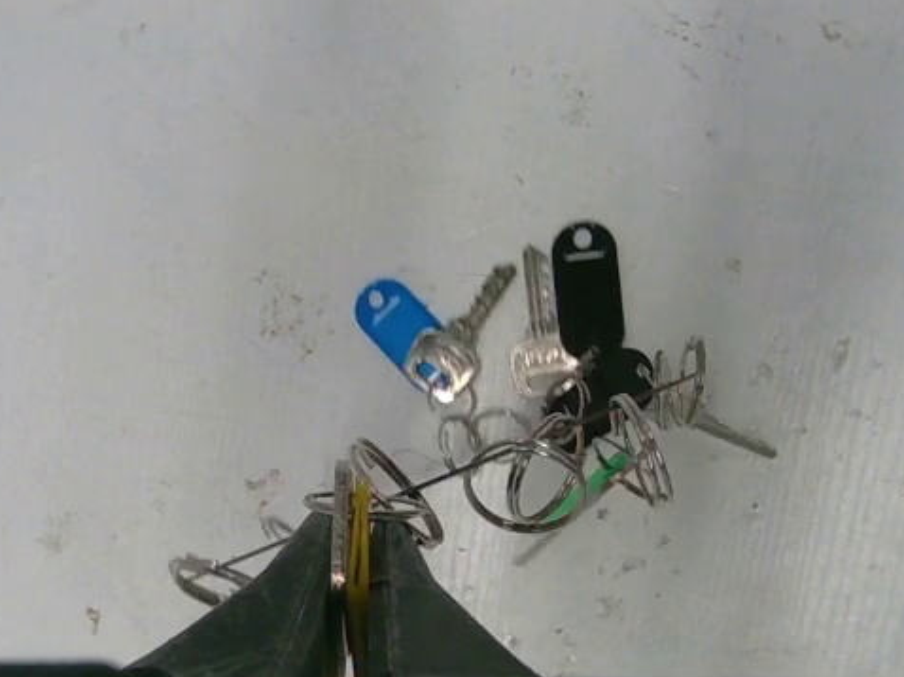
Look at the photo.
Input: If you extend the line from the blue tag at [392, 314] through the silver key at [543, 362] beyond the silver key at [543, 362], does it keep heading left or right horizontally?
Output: right
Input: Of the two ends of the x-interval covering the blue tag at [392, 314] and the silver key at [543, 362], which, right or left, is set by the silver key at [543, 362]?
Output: right
